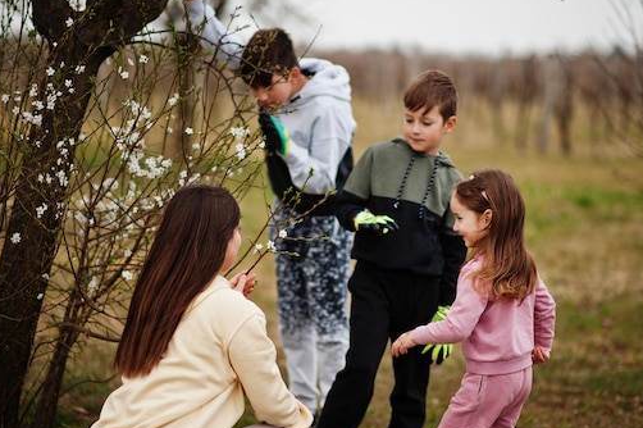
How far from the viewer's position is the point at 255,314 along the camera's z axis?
98.9 inches

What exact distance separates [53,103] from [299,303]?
1.78 meters

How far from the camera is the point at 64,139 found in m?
3.05

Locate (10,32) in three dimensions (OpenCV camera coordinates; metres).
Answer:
(-1.26, -0.74, 3.19)

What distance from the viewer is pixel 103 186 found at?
3271mm

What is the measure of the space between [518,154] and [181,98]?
18.8 meters

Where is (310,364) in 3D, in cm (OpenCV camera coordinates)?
(-6, 82, 425)

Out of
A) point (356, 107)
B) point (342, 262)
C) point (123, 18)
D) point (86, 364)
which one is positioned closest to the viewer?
point (123, 18)

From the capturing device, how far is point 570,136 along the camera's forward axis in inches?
923

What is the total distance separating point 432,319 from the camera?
3.50 m

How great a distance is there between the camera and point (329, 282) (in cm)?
414

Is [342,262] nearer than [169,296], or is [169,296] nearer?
[169,296]

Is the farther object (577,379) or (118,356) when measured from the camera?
(577,379)

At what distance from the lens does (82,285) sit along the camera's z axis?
11.1 ft

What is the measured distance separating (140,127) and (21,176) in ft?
1.61

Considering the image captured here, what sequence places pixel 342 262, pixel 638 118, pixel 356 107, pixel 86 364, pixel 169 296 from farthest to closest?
pixel 356 107, pixel 638 118, pixel 86 364, pixel 342 262, pixel 169 296

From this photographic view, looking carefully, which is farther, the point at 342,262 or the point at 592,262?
the point at 592,262

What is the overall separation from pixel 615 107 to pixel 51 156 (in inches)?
986

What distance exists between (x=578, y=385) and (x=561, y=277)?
125 inches

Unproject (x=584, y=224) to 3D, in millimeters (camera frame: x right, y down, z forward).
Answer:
(3709, 153, 11022)

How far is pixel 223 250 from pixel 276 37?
1.59 m

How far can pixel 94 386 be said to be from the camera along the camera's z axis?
476 cm

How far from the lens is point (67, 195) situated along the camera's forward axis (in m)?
3.16
